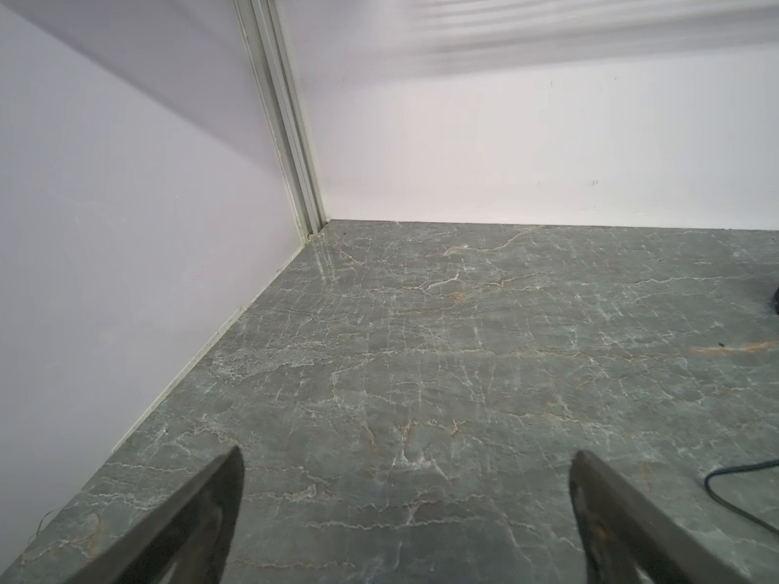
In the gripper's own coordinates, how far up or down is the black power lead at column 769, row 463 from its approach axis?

down: 7.7 centimetres

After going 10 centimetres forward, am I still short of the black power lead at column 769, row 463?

no

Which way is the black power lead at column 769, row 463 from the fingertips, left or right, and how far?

right: 21.0 centimetres

